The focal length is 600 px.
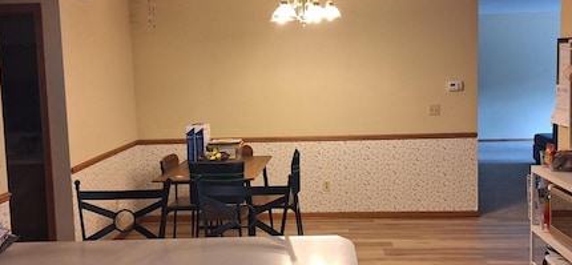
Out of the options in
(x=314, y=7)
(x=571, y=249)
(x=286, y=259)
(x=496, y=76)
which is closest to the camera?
(x=286, y=259)

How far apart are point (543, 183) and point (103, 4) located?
12.2 feet

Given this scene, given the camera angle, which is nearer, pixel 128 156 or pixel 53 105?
pixel 53 105

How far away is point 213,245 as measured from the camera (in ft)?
7.32

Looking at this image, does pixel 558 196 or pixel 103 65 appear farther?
pixel 103 65

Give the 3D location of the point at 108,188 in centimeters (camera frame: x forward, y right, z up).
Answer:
(508, -150, -47)

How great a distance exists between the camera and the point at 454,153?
5632 millimetres

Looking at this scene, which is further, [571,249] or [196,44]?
[196,44]

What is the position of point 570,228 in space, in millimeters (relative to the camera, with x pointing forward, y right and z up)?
(2891, 1385, -467)

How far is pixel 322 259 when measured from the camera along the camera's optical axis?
203cm

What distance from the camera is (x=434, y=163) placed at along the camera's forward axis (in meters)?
5.66

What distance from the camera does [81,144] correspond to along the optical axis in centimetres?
458

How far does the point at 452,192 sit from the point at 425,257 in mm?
1346

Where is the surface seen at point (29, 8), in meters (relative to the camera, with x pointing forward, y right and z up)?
(4.25, -1.82, 0.88)

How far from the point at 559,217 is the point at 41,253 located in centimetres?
244

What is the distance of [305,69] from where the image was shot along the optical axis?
18.6 ft

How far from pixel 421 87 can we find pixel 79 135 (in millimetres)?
3062

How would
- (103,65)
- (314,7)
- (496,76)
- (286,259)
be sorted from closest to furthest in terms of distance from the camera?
(286,259) → (314,7) → (103,65) → (496,76)

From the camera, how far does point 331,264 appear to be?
1976 mm

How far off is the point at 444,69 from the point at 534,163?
3607mm

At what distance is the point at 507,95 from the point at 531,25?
1252 millimetres

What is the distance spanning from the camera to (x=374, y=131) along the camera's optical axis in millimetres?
5683

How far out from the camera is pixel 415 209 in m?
5.73
